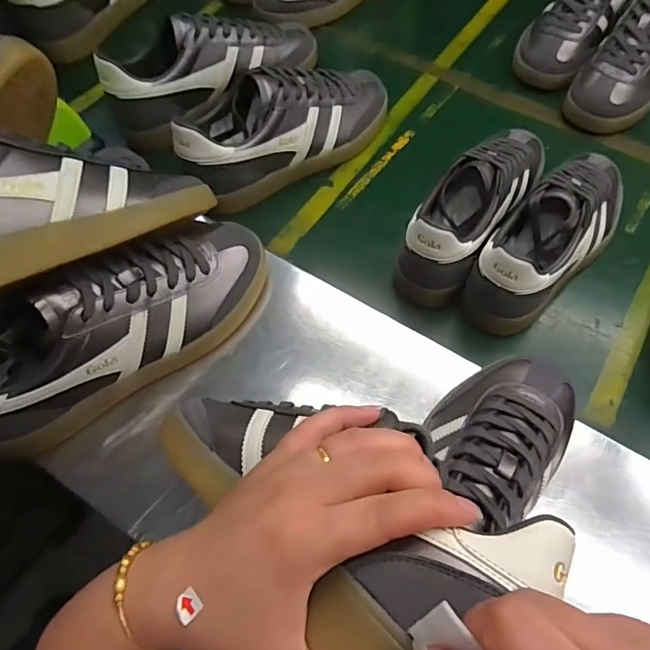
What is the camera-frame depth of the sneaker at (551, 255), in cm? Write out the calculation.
Edges: (617, 166), (469, 321)
Real size across the line of sight ≈ 20.6 cm
Size in pixels = √((617 − 469)² + (321 − 166)²) = 214 px
Focal length ≈ 480 px
Distance = focal length × real size ÷ size in pixels = 480 × 20.6 ÷ 214 = 46.2 cm
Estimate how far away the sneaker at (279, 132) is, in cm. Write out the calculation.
Edges: (184, 170), (378, 78)
Real size across the line of sight ≈ 23.4 cm
Size in pixels = √((378 − 184)² + (170 − 78)²) = 215 px
Distance = focal length × real size ÷ size in pixels = 480 × 23.4 ÷ 215 = 52.2 cm
